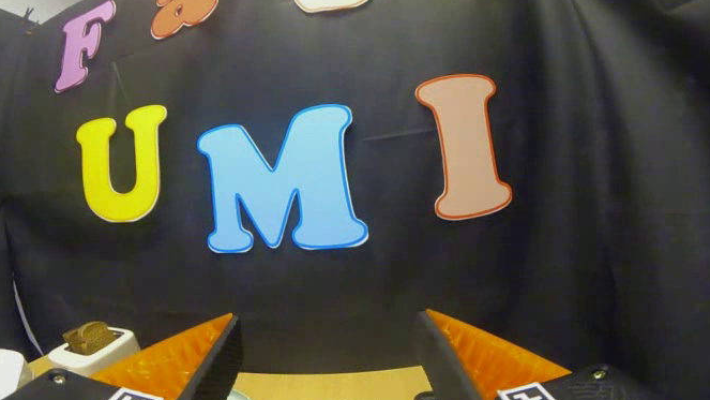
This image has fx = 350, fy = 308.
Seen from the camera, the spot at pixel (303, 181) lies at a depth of 0.646 meters.
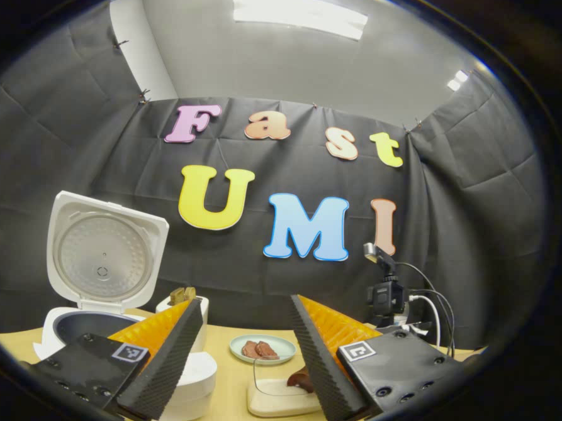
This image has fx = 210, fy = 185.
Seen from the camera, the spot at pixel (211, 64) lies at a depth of 1.704 meters.
